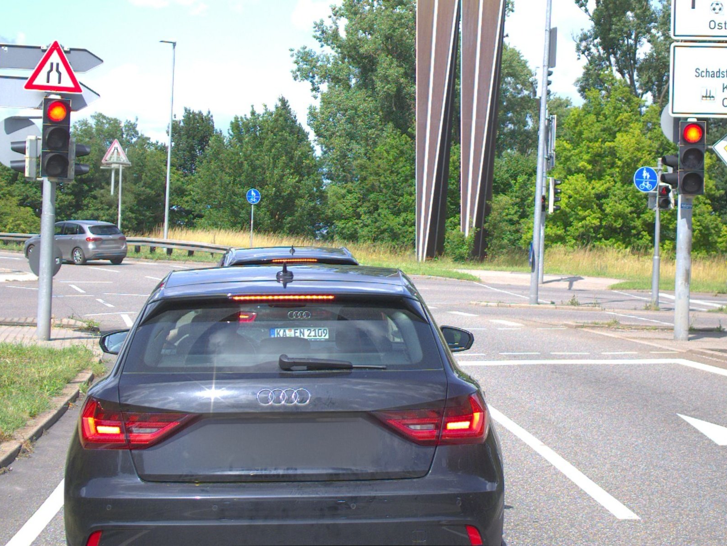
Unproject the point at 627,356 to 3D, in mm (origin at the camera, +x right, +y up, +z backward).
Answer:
(3368, -1062, -19876)

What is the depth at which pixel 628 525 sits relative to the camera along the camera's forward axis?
27.6ft

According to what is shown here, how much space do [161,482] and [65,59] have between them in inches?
676

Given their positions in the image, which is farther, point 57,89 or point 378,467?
point 57,89

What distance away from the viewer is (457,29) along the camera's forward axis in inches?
2539

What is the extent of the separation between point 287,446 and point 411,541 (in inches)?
22.8

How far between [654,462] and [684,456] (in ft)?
2.11

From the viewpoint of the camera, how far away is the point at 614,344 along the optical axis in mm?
22379

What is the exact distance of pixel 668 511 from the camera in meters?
8.85

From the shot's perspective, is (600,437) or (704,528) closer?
(704,528)

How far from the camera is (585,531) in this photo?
8.36 m

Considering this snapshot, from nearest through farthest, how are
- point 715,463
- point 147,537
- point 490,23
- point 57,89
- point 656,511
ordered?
point 147,537
point 656,511
point 715,463
point 57,89
point 490,23

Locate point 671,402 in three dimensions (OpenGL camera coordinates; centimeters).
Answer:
(289, -121, -1465)

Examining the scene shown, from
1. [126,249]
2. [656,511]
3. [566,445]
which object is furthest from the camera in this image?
[126,249]

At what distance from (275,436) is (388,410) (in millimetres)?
460

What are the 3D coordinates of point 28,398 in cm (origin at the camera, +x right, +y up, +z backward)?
(-293, -109, -1360)

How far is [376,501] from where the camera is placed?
569cm

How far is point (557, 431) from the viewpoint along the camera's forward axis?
1233 centimetres

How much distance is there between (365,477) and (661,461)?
589cm

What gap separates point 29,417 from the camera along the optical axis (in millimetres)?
12087

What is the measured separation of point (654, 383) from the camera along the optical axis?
1642 centimetres

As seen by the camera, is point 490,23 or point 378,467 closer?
point 378,467

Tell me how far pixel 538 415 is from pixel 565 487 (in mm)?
3791
